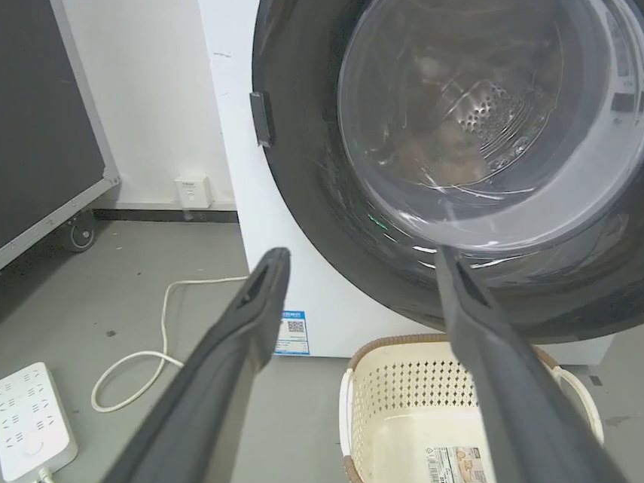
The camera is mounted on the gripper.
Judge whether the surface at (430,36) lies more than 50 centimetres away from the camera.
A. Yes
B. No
B. No
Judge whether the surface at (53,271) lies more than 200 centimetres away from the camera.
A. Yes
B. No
B. No
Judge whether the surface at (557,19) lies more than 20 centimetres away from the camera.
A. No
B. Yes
B. Yes
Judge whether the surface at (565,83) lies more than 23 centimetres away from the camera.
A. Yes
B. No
A. Yes
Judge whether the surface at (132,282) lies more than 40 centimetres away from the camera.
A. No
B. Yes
B. Yes
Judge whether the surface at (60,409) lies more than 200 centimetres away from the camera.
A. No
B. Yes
A. No
